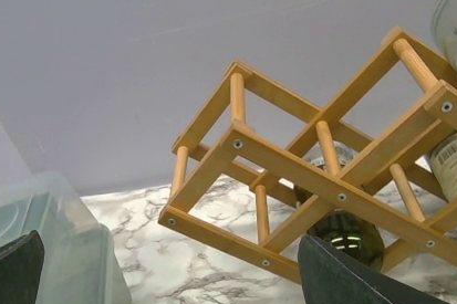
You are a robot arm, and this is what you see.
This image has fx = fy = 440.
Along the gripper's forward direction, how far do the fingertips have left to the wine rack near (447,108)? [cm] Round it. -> around 16 cm
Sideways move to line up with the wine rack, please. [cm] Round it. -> 19 cm right
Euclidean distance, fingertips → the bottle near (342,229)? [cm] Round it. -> around 29 cm
